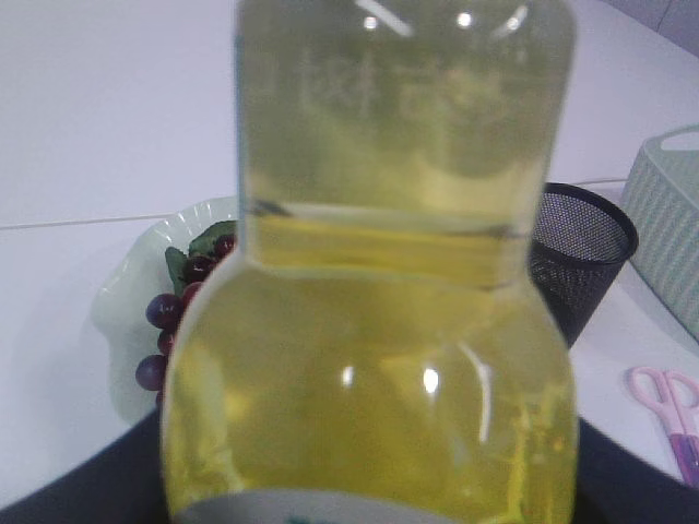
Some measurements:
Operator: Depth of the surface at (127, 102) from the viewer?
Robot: Around 583 mm.
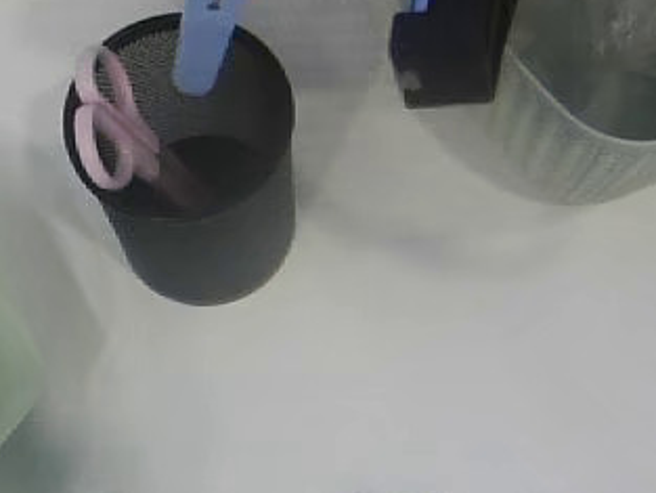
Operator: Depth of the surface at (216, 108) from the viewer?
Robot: Around 434 mm.
